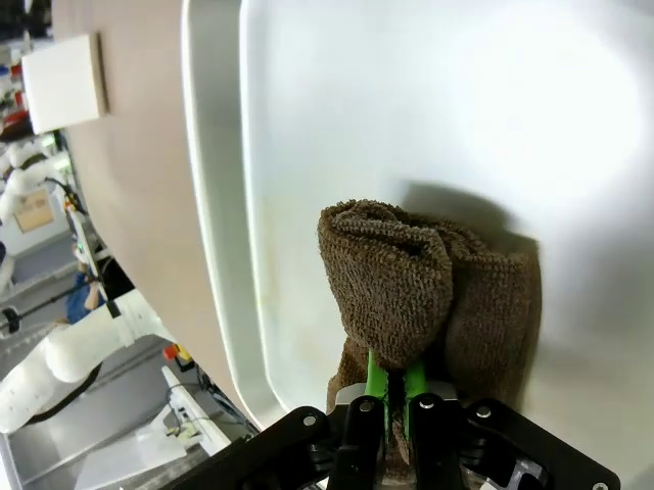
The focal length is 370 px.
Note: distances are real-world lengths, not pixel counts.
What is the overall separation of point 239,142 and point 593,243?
0.17m

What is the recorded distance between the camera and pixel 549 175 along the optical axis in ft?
0.30

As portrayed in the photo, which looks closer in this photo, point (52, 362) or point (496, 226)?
point (496, 226)

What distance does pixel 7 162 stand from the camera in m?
1.83

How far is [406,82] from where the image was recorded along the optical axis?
0.370 ft

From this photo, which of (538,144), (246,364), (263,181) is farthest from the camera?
(246,364)

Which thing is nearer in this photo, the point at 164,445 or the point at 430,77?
the point at 430,77

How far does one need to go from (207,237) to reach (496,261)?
0.17 m

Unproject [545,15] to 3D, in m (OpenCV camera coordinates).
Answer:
(0.060, -0.064, 0.072)

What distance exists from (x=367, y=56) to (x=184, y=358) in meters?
1.08

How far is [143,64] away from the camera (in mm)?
251

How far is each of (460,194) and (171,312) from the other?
17.92 inches

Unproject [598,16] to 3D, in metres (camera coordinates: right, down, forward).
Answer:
(0.070, -0.061, 0.061)

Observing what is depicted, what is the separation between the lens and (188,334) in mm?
457

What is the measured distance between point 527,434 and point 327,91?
5.35 inches

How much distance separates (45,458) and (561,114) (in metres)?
4.05

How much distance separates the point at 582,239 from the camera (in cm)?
9.1

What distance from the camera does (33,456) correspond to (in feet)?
7.79

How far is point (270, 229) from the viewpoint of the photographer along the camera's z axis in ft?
0.68

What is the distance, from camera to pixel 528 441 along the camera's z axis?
75 millimetres

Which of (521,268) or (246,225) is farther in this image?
(246,225)

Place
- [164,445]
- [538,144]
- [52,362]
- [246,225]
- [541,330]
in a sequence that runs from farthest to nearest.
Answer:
[164,445]
[52,362]
[246,225]
[541,330]
[538,144]

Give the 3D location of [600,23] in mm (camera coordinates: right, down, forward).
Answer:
(71, -59, 61)
